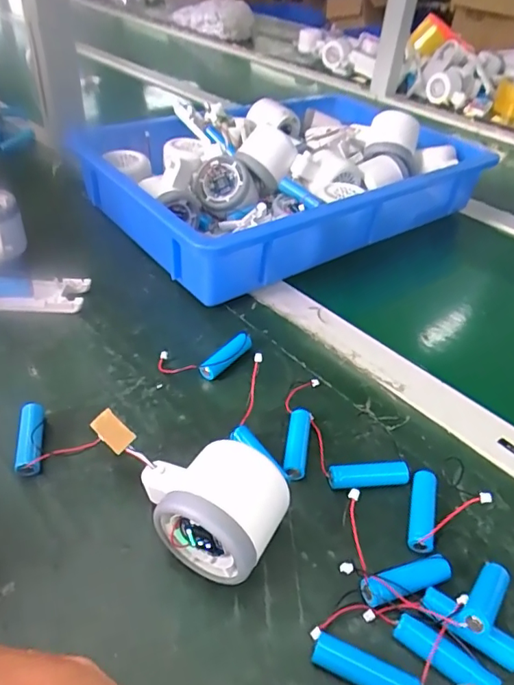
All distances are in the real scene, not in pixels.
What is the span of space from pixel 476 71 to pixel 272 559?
110.2cm

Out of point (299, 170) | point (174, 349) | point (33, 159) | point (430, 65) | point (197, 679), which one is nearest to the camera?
point (197, 679)

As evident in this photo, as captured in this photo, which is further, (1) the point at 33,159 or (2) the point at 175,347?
(1) the point at 33,159

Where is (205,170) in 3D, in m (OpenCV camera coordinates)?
(-0.052, -0.177, 0.514)

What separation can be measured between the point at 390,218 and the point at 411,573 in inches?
14.43

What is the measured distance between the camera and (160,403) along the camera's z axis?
368 mm

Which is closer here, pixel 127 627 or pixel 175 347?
pixel 127 627

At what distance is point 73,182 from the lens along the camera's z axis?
0.589 metres

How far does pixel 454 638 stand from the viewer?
0.816ft

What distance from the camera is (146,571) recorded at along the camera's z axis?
0.275 m

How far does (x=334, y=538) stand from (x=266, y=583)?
4.9cm

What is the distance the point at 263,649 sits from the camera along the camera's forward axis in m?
0.252

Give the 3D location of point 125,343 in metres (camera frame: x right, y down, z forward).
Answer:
(-0.108, 0.001, 0.409)

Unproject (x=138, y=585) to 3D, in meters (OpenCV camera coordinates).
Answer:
(-0.064, 0.131, 0.270)

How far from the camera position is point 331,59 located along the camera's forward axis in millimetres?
1087

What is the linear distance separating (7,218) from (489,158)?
0.514 m

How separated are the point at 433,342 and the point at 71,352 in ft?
1.513

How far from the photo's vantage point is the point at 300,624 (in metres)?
0.262

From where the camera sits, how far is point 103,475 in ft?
1.051

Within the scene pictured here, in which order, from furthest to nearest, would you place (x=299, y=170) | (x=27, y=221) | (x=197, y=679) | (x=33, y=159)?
(x=33, y=159), (x=27, y=221), (x=299, y=170), (x=197, y=679)

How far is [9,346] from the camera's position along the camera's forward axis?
0.399 metres

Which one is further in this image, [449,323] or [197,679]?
[449,323]

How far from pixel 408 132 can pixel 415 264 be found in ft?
0.521
